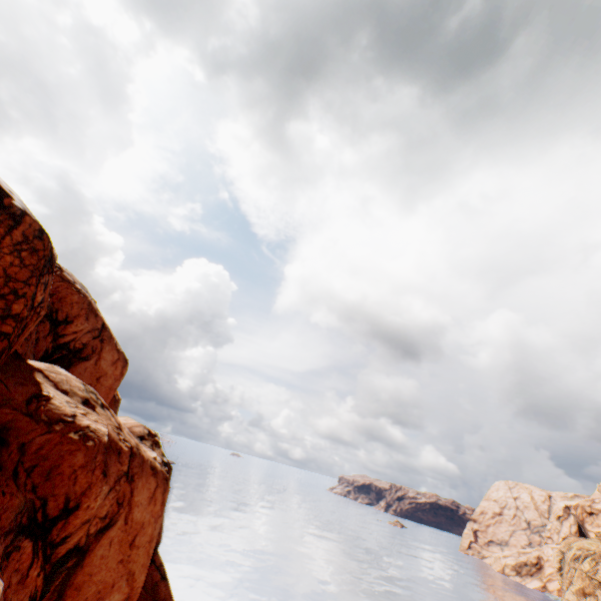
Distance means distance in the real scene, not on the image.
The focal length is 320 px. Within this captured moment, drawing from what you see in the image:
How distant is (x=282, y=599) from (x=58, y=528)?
4415 centimetres

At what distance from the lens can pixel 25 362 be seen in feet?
48.8

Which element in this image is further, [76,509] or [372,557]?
[372,557]

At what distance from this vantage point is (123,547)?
56.3ft

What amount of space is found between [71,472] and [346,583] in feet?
202

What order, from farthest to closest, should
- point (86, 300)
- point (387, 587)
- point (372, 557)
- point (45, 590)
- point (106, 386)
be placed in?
point (372, 557) > point (387, 587) > point (106, 386) > point (86, 300) > point (45, 590)

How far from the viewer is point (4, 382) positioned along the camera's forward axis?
38.7 ft

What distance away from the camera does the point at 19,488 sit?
1054 cm

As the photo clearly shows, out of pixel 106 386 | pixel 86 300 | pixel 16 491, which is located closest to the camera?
pixel 16 491

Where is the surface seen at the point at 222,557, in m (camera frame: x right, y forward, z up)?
(-12.44, 51.36, -40.59)

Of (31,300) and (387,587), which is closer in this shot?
(31,300)

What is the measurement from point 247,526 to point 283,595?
33927mm

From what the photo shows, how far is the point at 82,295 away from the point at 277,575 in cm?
5153

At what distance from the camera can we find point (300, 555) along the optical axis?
63.2m

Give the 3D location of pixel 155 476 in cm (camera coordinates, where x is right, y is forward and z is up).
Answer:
(-933, 2066, -1127)

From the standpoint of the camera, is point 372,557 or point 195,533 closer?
point 195,533

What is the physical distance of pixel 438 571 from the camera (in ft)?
263

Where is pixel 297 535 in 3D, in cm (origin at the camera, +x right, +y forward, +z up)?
(-90, 7794, -5629)

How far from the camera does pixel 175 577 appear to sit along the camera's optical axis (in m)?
40.7

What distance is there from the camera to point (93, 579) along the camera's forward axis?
50.0 feet

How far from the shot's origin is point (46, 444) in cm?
1158

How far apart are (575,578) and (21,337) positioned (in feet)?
386

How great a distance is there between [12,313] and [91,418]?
18.2 ft
